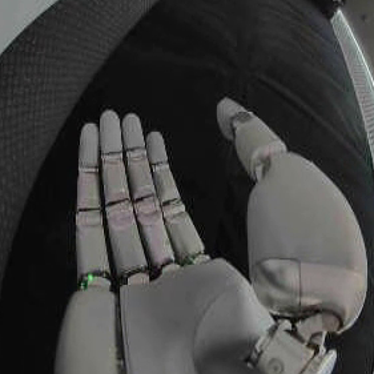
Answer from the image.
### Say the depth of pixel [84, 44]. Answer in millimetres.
Approximately 198 millimetres

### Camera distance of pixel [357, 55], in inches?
Approximately 48.3 inches

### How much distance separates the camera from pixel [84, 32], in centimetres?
Approximately 18.5 centimetres

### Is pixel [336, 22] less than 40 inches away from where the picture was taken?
Nope

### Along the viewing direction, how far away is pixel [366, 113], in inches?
Approximately 44.0 inches

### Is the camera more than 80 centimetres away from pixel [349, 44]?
Yep

